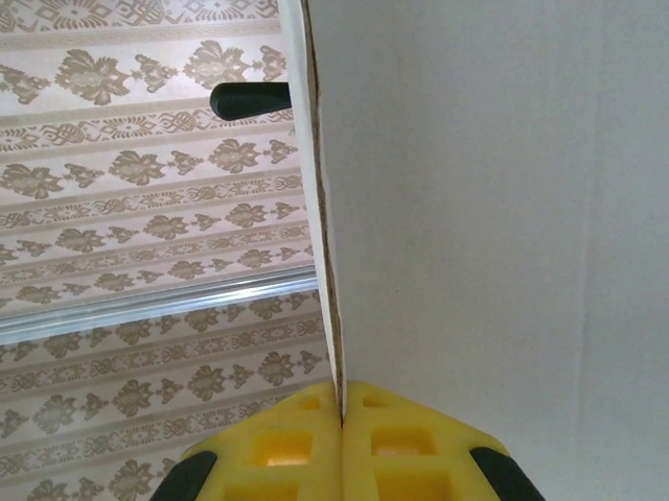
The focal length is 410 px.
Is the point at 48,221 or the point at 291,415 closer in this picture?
the point at 291,415

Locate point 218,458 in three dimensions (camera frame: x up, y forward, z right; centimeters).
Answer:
(-3.2, 6.2, -1.8)

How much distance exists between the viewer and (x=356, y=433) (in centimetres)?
6.9

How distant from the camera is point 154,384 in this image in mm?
775

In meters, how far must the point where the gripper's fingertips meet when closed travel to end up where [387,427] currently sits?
0.02

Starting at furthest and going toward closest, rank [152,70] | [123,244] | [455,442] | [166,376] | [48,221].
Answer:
[166,376]
[123,244]
[48,221]
[152,70]
[455,442]

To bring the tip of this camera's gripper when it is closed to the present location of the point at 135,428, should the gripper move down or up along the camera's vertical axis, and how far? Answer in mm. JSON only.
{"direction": "down", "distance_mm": 288}

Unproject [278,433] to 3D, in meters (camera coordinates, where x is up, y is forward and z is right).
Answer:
(-0.032, 0.071, -0.010)

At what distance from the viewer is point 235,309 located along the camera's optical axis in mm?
867

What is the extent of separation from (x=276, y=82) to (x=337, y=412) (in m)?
0.15

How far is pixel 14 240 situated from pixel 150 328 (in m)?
0.30

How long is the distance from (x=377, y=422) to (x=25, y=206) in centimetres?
68.1

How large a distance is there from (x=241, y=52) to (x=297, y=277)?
512 millimetres

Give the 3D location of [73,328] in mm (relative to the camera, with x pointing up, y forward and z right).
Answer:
(-158, 815, -532)

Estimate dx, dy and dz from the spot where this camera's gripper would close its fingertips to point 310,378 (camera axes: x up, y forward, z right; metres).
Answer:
(-0.216, 0.706, -0.053)

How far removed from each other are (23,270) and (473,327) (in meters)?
0.81

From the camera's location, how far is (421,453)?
7.1cm

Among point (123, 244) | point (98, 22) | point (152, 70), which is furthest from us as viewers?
point (123, 244)

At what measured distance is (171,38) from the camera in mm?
429

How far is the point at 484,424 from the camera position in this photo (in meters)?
0.12

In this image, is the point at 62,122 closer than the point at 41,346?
Yes

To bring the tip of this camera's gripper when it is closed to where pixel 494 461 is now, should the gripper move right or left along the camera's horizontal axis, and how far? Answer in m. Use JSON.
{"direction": "right", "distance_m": 0.022}

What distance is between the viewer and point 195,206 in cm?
65.8

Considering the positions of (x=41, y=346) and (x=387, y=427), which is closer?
(x=387, y=427)

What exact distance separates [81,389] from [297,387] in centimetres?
40.7

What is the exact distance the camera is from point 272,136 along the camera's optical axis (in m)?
0.57

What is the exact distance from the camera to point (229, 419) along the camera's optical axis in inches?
29.57
